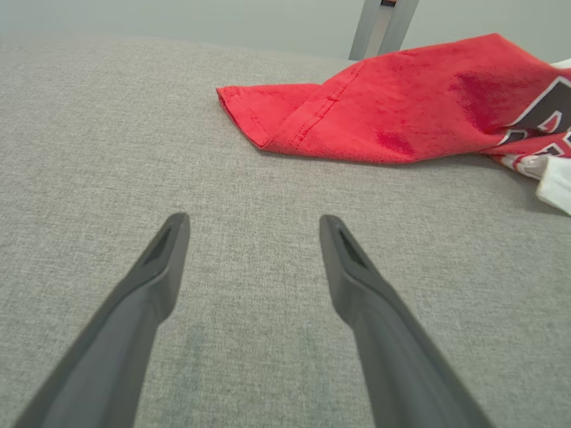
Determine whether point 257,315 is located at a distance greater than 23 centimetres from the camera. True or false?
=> false
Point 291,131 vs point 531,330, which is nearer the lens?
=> point 531,330
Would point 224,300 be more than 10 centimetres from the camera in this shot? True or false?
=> true
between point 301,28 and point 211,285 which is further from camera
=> point 301,28
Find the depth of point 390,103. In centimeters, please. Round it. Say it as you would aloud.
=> twenty-three centimetres
